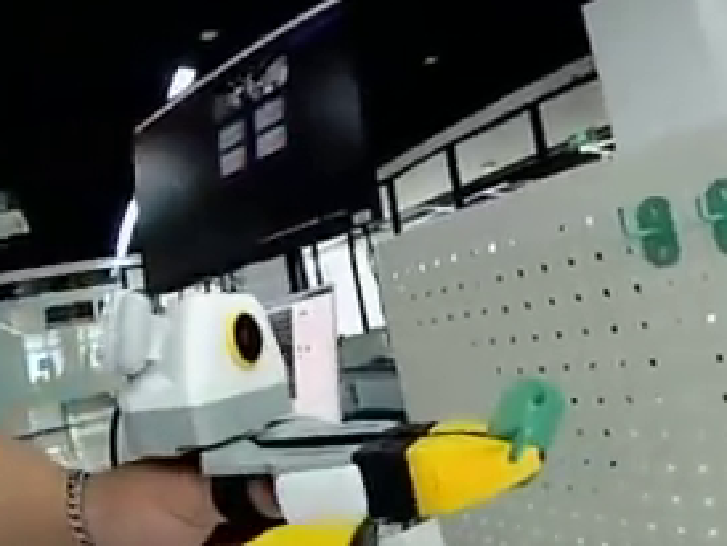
Is pixel <407, 470> less than 3 inches out from the lens?
(1) Yes
(2) No
Answer: (2)
What is the Euclidean distance between pixel <110, 314> and pixel <407, 470>?
(1) 11.6 inches
(2) 5.8 inches
(3) 2.9 inches
(4) 1.4 inches
Answer: (2)
hey which is further back, pixel <133, 438> or pixel <179, 271>
(1) pixel <179, 271>
(2) pixel <133, 438>
Answer: (1)
